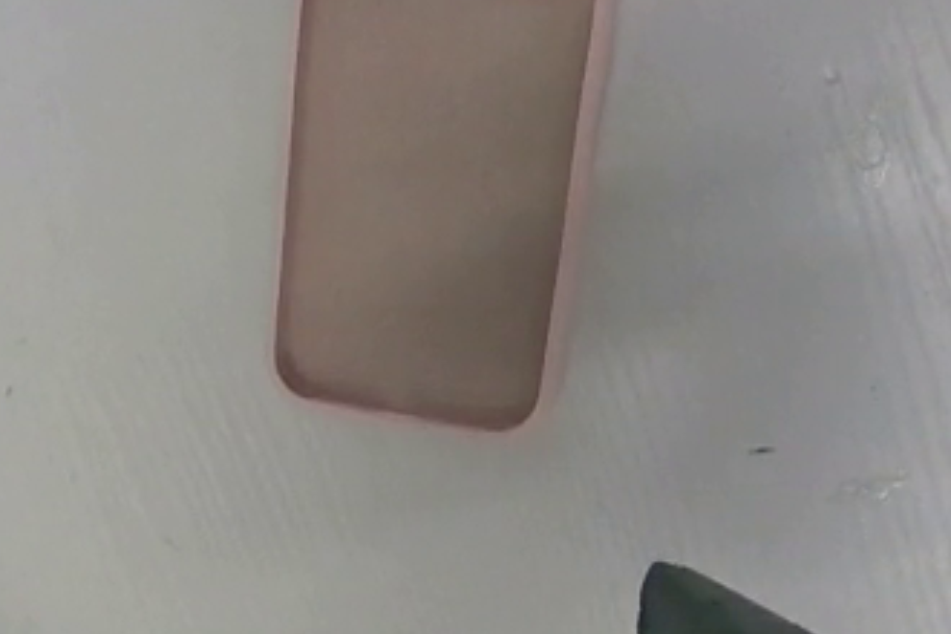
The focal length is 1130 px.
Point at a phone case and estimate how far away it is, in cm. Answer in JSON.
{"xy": [453, 33], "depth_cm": 26.6}
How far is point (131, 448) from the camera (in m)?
0.331
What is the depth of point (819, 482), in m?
0.263
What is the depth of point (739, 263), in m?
0.259
